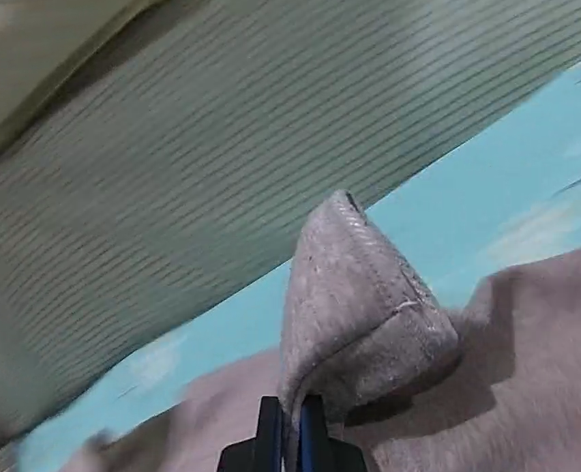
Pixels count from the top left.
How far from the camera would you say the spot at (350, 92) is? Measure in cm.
about 32.9 centimetres
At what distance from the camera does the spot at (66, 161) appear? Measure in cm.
about 35.2 centimetres
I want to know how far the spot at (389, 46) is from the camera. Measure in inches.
about 12.3 inches
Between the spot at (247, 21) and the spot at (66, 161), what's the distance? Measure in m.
about 0.204 metres
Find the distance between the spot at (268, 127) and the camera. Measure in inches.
about 13.6 inches
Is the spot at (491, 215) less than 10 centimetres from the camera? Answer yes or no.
no
